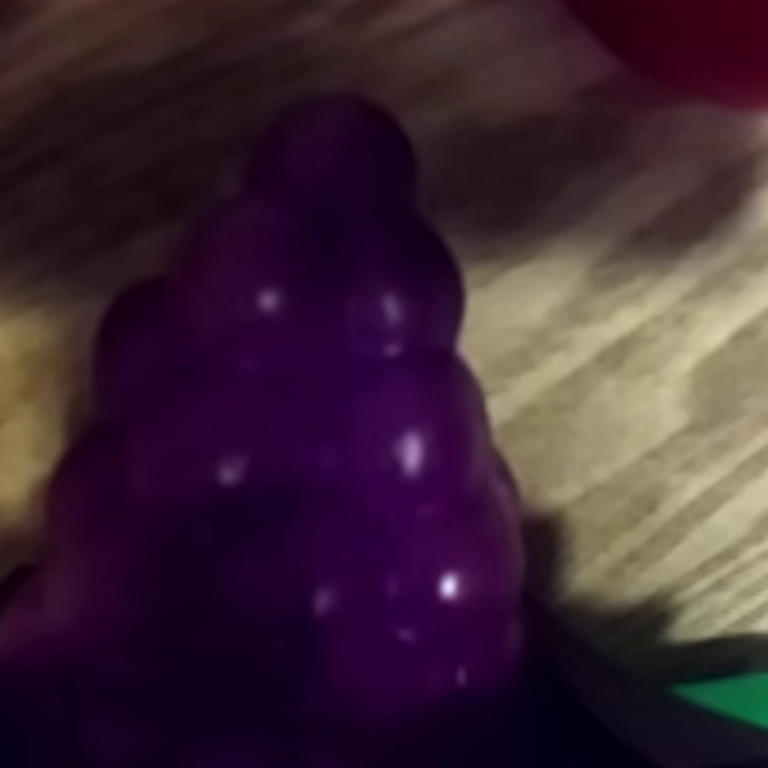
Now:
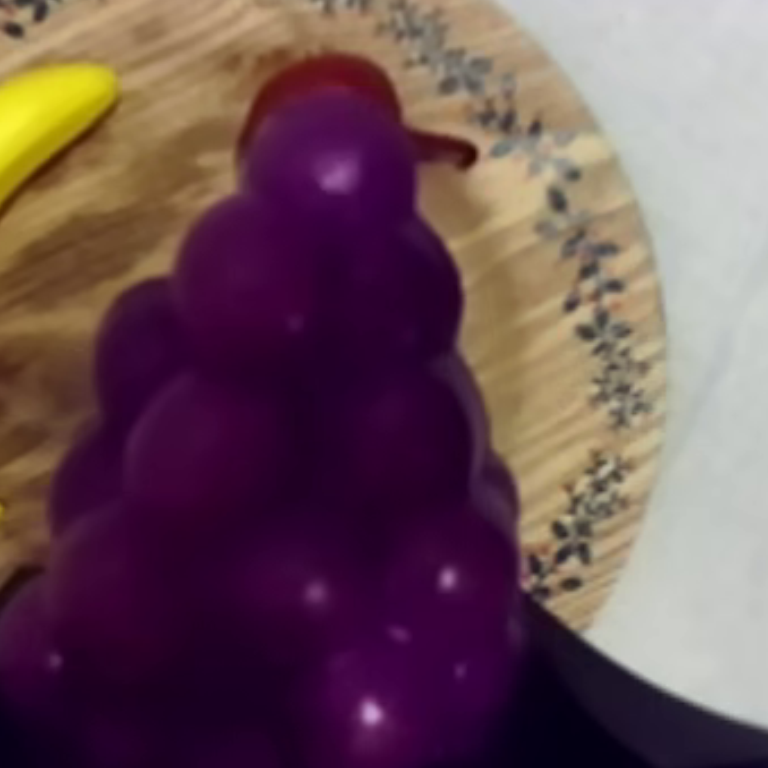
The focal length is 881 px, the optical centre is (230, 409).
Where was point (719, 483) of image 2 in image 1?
out of view
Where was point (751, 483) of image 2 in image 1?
out of view
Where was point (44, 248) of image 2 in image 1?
out of view
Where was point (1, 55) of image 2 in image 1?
out of view
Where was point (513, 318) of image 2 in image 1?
out of view
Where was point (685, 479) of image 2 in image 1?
out of view
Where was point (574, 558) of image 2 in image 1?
out of view
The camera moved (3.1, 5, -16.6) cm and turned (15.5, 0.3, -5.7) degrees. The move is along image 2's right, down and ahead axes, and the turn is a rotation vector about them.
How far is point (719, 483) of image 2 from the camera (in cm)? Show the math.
Same point in image 1: out of view, so can't triangulate
Depth ≈ 27.8 cm
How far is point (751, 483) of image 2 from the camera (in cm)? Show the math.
Same point in image 1: out of view, so can't triangulate
Depth ≈ 27.7 cm
